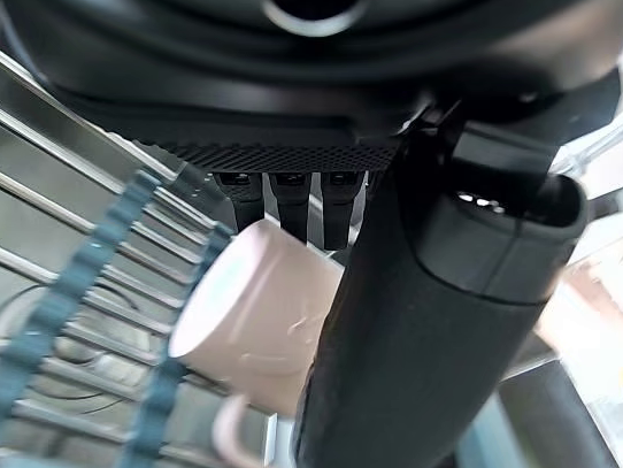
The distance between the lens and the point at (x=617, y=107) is 0.06 metres.
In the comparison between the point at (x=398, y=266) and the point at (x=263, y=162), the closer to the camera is the point at (x=398, y=266).
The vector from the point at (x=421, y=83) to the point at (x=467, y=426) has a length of 0.07 metres.
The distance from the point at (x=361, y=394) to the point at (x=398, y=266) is 0.03 metres.
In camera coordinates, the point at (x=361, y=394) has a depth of 0.08 metres.
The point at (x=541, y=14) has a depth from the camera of 0.04 metres.
